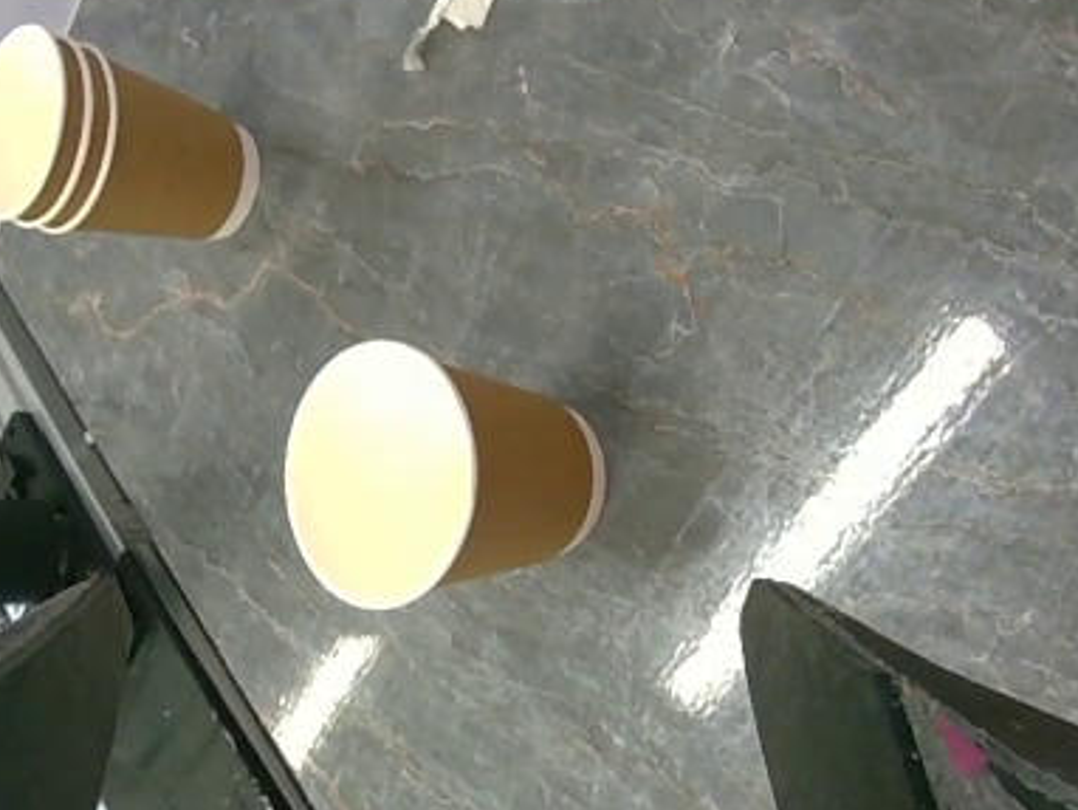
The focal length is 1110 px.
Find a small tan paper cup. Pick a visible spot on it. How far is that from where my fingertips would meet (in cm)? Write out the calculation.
Where the fingertips would meet: pixel (432, 611), depth ≈ 14.9 cm
Small tan paper cup: pixel (430, 475), depth ≈ 34.7 cm
Forward = object depth − fingertip depth = 34.7 − 14.9 = 19.8 cm
Right of the fingertips ≈ -0.3 cm
Down from the fingertips ≈ -1.5 cm
Straight-line distance = √(forward² + right² + down²) = √(19.8² + (-0.3)² + (-1.5)²) = 19.9 cm
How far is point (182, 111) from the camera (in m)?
0.527
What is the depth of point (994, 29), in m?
0.326
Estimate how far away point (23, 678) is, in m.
0.114
